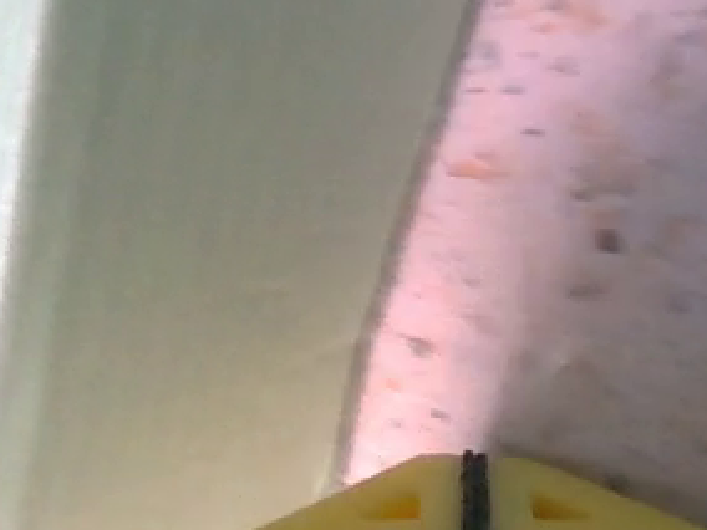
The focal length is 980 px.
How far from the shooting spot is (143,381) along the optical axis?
86mm

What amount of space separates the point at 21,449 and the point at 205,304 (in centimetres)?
1.8

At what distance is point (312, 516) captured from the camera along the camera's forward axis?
0.081 metres

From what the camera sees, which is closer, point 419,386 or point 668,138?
point 668,138

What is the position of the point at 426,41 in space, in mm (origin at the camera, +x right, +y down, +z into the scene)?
(7, -20, 86)

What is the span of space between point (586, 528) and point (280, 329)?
0.034 m

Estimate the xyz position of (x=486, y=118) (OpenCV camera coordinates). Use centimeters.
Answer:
(1.2, -1.4, 8.9)

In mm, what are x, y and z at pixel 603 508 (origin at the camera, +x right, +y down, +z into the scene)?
(20, 19, 79)

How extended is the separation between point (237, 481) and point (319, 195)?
3.2 cm

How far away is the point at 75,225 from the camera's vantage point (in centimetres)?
7.3

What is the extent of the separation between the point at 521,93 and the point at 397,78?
0.037 ft

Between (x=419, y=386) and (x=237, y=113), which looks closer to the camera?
(x=237, y=113)

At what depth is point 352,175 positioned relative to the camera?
9.0 cm

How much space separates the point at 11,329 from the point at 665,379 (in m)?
0.052

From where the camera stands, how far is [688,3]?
2.86 inches

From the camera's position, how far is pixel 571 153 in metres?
0.083

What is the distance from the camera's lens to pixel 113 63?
0.224 feet

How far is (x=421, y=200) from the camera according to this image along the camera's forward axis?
0.315ft

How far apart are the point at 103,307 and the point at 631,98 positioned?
0.045 metres

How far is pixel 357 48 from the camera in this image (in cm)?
8.1

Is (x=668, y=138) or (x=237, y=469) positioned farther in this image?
(x=237, y=469)
